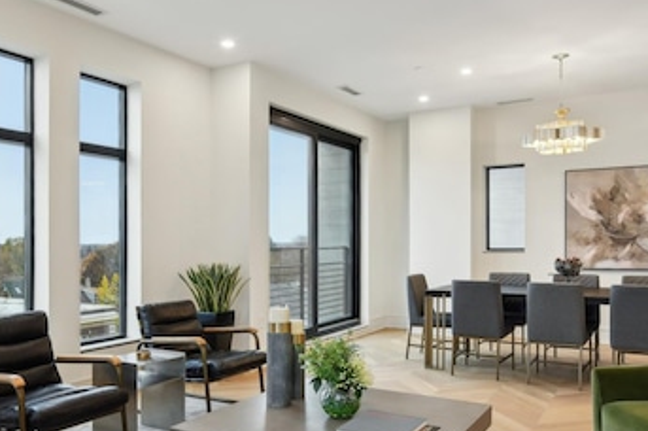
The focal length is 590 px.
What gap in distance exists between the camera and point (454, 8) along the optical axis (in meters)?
4.60

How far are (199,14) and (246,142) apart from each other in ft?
4.61

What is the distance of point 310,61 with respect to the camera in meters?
5.89

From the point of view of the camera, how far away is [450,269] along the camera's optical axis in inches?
304

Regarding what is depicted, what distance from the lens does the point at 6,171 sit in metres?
4.30

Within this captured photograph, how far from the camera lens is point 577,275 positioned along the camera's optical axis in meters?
5.90

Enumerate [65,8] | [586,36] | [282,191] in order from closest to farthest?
[65,8]
[586,36]
[282,191]

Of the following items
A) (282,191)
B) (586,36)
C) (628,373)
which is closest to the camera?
(628,373)

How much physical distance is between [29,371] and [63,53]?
2494mm

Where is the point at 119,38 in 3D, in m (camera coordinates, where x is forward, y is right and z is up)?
(5.03, -1.72, 1.47)

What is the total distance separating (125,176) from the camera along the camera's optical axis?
5.23 m

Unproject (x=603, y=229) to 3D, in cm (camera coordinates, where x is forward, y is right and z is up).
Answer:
(716, 329, -18)

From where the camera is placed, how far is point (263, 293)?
5846 millimetres

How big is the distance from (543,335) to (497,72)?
9.02 ft

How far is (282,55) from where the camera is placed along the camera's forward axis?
18.7ft

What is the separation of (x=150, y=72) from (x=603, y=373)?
4282 millimetres

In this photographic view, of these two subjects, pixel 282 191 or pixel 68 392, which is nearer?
pixel 68 392

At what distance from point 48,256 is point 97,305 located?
0.74m

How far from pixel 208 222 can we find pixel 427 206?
10.7ft

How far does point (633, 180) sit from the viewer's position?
705 centimetres

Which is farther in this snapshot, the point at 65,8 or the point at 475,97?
the point at 475,97

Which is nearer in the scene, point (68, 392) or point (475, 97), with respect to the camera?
point (68, 392)

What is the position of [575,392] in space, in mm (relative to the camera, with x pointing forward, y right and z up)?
(4879, 2061, -1461)
